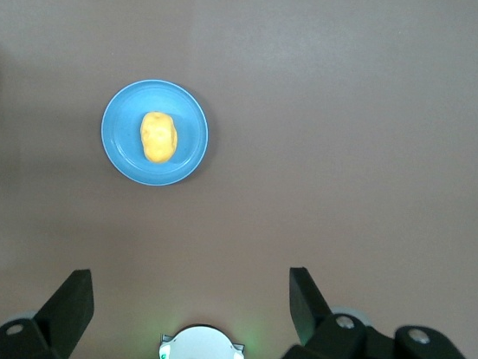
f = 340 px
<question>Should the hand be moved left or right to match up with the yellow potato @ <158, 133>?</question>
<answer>left</answer>
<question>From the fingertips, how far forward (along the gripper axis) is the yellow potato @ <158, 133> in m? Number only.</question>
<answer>0.429</answer>
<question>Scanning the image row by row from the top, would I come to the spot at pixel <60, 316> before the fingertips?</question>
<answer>no</answer>
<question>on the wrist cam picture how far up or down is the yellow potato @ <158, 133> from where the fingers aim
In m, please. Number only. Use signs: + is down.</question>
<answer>-0.044</answer>
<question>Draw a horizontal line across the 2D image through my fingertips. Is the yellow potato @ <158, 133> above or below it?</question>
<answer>above</answer>
